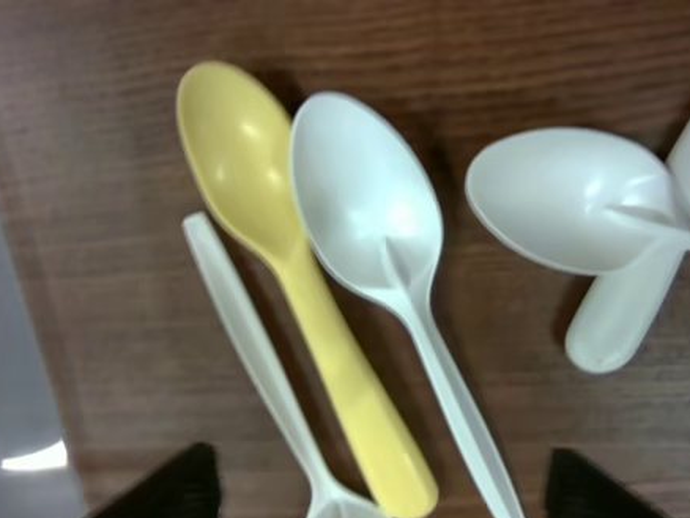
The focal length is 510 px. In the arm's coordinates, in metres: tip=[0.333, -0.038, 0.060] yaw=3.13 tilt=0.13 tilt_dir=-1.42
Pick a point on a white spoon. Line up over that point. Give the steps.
White spoon: at (366, 202)
Where the gripper would land: (387, 322)
Offset right in the image ≈ -0.006 m
Offset up in the image ≈ 0.041 m
Image right, in the arm's axes = (cos(yaw), sin(yaw)) = (cos(3.13), sin(3.13)) = (-1.000, 0.012)
Image up, in the arm's axes = (-sin(yaw), cos(yaw)) = (-0.012, -1.000)
Move = offset right * image right + offset up * image up = -0.006 * (-1.000, 0.012) + 0.041 * (-0.012, -1.000) = (0.006, -0.041) m
New position = tip + move = (0.333, -0.038) + (0.006, -0.041) = (0.339, -0.079) m
Length of the move = sqrt(0.006^2 + (-0.041)^2) = 0.041 m
Lined up to begin with (within 0.02 m)? 0.041 >= 0.02, so no
